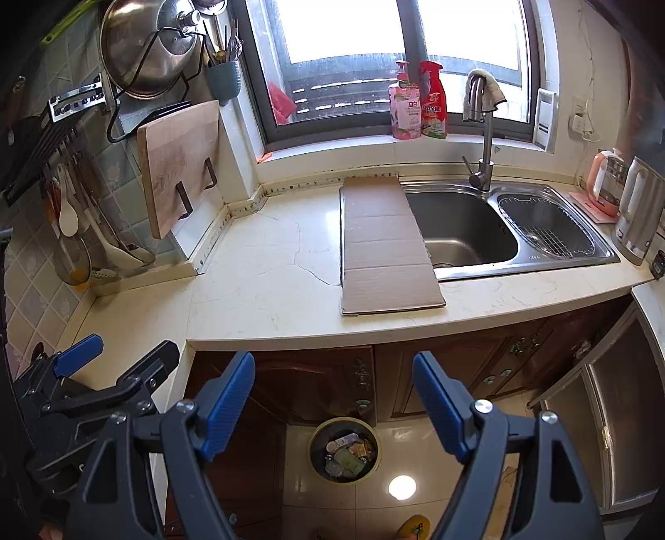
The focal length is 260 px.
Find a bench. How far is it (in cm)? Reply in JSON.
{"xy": [266, 286], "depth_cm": 48.2}
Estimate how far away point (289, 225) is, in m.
0.625
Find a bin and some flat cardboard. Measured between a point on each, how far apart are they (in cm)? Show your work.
Bin: pixel (344, 450), depth ≈ 77.9 cm
Flat cardboard: pixel (382, 245), depth ≈ 49.9 cm
Difference in the image plane ≈ 67.5 cm
Depth difference = 77.9 - 49.9 = 28.0 cm
Total distance = √(difference in the image plane² + depth difference²) = √(67.5² + 28.0²) = 73.1 cm
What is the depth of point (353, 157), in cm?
71.4
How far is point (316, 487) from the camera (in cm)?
76.5
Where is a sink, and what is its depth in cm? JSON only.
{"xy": [469, 232], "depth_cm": 70.9}
